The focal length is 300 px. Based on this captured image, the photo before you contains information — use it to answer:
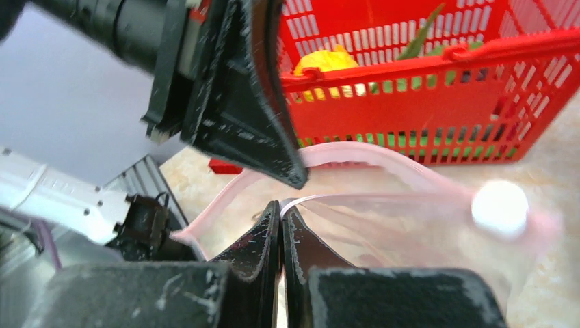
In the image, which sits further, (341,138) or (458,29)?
(458,29)

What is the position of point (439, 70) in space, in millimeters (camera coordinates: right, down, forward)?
(152, -98, 298)

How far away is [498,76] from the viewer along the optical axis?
1.031 ft

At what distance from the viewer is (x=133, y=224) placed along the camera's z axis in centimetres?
41.1

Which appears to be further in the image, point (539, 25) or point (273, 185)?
point (273, 185)

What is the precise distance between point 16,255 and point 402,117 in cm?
85.6

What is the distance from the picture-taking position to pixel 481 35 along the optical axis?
544 millimetres

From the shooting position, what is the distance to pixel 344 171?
1.743ft

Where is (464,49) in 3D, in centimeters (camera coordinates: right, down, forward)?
(16.4, -11.0, 27.7)

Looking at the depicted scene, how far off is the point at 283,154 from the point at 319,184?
35.1cm

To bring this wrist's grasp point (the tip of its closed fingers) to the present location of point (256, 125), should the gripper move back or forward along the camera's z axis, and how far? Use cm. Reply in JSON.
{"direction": "forward", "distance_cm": 3.0}

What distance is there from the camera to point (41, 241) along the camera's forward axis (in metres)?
0.653

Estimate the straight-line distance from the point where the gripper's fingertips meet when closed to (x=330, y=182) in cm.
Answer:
38.6

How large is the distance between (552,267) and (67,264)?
2.691ft

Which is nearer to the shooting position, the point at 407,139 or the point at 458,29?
the point at 407,139

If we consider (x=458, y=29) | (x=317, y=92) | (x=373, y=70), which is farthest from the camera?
(x=458, y=29)

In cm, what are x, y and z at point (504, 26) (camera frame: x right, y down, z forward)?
(36.4, -23.8, 49.7)

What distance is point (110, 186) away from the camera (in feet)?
2.302

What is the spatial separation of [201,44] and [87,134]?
2.052 feet

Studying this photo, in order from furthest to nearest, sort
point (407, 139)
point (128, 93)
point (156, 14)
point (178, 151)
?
point (178, 151), point (128, 93), point (407, 139), point (156, 14)

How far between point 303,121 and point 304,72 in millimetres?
103

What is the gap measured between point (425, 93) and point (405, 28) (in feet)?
0.954

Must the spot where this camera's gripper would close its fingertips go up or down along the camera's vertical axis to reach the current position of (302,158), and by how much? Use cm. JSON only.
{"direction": "up", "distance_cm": 2.5}

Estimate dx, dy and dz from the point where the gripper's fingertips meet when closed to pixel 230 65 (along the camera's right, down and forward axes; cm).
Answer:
(-2.8, -7.5, 0.9)

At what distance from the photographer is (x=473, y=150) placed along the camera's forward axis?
0.424 metres

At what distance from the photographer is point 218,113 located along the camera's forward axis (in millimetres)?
179

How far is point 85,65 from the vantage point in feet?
1.848
